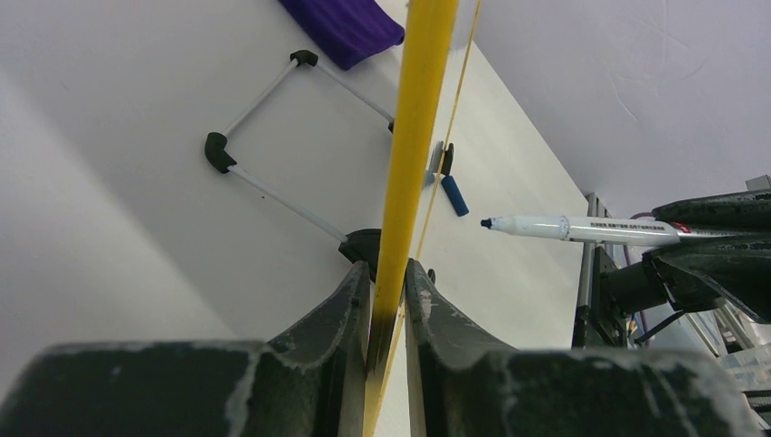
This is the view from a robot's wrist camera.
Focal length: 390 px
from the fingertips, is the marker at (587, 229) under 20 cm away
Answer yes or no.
Yes.
